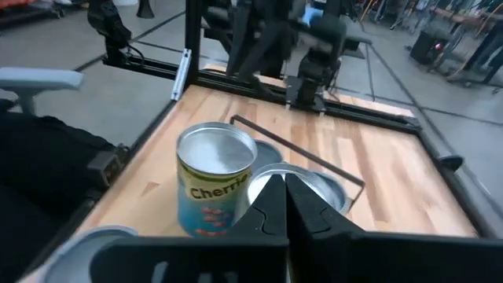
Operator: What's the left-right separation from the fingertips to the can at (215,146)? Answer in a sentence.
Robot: To line the gripper up with the can at (215,146), it needs to move 4.6 cm left.
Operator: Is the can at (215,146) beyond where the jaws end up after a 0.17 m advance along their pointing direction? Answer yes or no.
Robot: No
